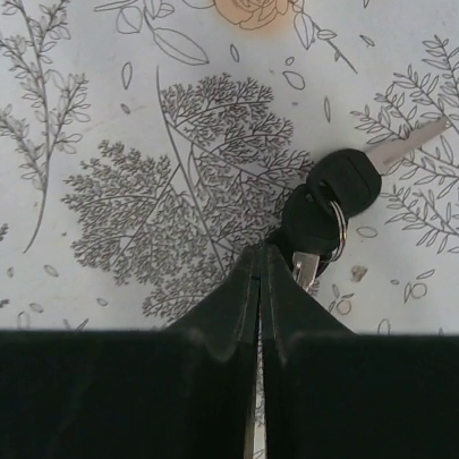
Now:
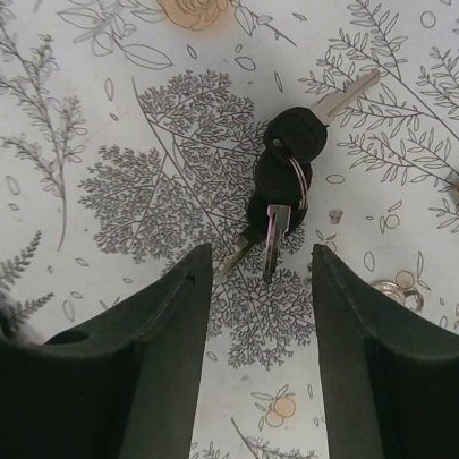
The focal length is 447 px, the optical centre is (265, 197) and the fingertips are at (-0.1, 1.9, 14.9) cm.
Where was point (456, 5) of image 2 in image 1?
out of view
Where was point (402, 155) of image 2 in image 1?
[446, 220]
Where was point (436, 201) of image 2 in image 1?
out of view
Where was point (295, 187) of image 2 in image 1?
[328, 236]
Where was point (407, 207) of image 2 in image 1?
[438, 278]
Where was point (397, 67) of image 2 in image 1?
out of view
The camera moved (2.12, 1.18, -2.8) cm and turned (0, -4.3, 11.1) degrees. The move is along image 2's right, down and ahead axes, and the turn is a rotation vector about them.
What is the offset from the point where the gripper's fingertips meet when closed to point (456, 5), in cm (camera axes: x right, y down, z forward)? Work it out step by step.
Match in image 1: out of view, so can't triangulate
Depth ≈ 17.4 cm
Right of the camera = (x - centre x) · depth / focal length = (456 - 265) · 17.4 / 447 = 7.4 cm
Down from the camera = (y - centre y) · depth / focal length = (5 - 197) · 17.4 / 447 = -7.5 cm
Offset = (right, down, depth) - fingertips = (7.4, -7.5, 17.4) - (-0.1, 1.9, 14.9) = (7.5, -9.4, 2.5) cm
Would the fingertips close on that exact spot? no
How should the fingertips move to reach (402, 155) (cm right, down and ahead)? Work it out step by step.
Match in image 1: (446, 220)
Lens distortion: small
Corrected for the turn = (446, 220) rotated by (0, 4.3, -11.1) degrees = (487, 181)
Disparity in x = 487 - 402 = 85 px
Pixels from centre = 487 - 265 = 222 px
Depth = (focal length · move right - pixels from centre · move ahead) / disparity = (447 · 2.12 - 222 · (-2.8)) / 85 = (947.64 - (-621.6)) / 85 = 1569.24 / 85 = 18.5 cm
Right of the camera = (x - centre x) · depth / focal length = (402 - 265) · 18.5 / 447 = 5.7 cm
Down from the camera = (y - centre y) · depth / focal length = (155 - 197) · 18.5 / 447 = -1.7 cm
Offset = (right, down, depth) - fingertips = (5.7, -1.7, 18.5) - (-0.1, 1.9, 14.9) = (5.8, -3.6, 3.6) cm
Would the fingertips close on that exact spot? no
